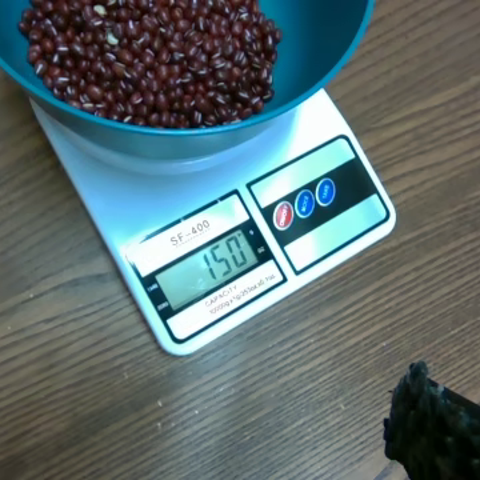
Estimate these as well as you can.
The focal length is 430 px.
> Which is closer to the gripper's fingertips, the white scale located at (228, 226) or the blue bowl located at (323, 24)?
The white scale.
> How far to go forward till I'm level with the display located at (206, 271)? Use centimetres. Roughly is fine.
12 centimeters.
